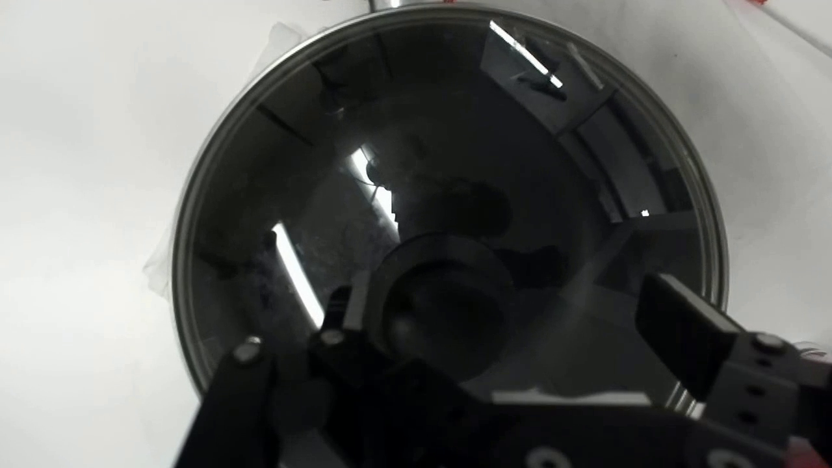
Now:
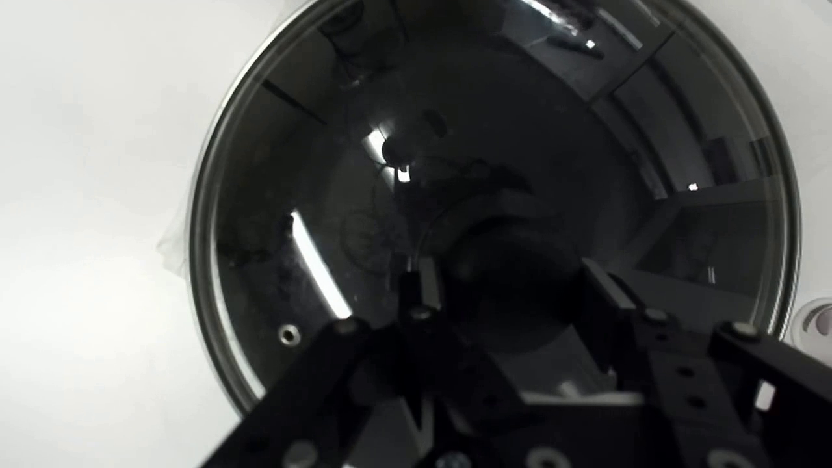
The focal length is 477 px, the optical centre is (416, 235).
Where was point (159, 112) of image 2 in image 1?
[152, 139]
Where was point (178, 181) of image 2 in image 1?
[168, 203]
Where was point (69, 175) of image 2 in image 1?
[67, 195]
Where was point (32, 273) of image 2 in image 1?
[32, 286]
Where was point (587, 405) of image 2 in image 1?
on the gripper
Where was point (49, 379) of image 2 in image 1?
[44, 386]
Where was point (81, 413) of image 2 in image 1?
[73, 419]
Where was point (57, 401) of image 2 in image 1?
[52, 407]
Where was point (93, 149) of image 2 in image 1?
[90, 171]
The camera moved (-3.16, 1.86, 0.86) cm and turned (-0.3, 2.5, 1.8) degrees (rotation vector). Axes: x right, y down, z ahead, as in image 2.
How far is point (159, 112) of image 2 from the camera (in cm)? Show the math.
Same point in image 1: (152, 139)
Lens distortion: small
With the camera's turn undone = (152, 139) rotated by (0.3, -2.5, -1.8) degrees = (121, 143)
Disparity in x = 121 − 159 = -38 px
Pixels from centre = 121 − 416 = -295 px
Depth = (focal length × move right − pixels from centre × move ahead) ÷ disparity = (477 × (-3.16) − (-295) × 0.86) ÷ (-38) = (-1507.32 − (-253.7)) ÷ (-38) = -1253.62 ÷ (-38) = 33.0 cm
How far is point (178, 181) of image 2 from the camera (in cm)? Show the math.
Same point in image 1: (168, 203)
Lens distortion: small
With the camera's turn undone = (168, 203) rotated by (0.3, -2.5, -1.8) degrees = (140, 208)
Disparity in x = 140 − 178 = -38 px
Pixels from centre = 140 − 416 = -276 px
Depth = (focal length × move right − pixels from centre × move ahead) ÷ disparity = (477 × (-3.16) − (-276) × 0.86) ÷ (-38) = (-1507.32 − (-237.36)) ÷ (-38) = -1269.96 ÷ (-38) = 33.4 cm
